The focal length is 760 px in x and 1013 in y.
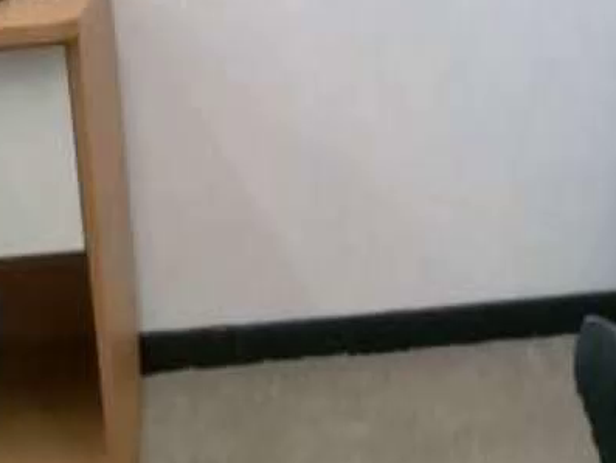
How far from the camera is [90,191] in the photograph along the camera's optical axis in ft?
2.330

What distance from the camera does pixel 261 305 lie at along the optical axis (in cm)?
110.9

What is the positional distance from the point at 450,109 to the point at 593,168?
0.221 meters

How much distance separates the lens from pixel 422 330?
45.34 inches

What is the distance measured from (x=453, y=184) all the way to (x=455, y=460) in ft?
1.003

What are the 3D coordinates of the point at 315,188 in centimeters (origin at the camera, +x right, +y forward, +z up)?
(0.8, 108.1, 4.3)

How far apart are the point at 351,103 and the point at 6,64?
51.4cm

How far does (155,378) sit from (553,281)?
59.7 centimetres

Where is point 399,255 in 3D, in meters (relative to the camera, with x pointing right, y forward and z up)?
(0.129, 1.122, -0.028)

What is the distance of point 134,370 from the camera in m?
0.976

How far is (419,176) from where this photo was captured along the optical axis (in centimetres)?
109.9

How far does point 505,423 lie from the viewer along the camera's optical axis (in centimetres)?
101.4

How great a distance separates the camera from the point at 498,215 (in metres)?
1.128

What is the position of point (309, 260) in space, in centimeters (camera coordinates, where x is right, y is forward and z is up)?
(-0.1, 110.3, -3.3)

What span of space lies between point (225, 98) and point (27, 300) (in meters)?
0.346

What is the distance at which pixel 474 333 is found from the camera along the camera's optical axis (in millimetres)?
1164

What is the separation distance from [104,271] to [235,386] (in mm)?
366

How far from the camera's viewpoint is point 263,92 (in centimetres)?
104.1
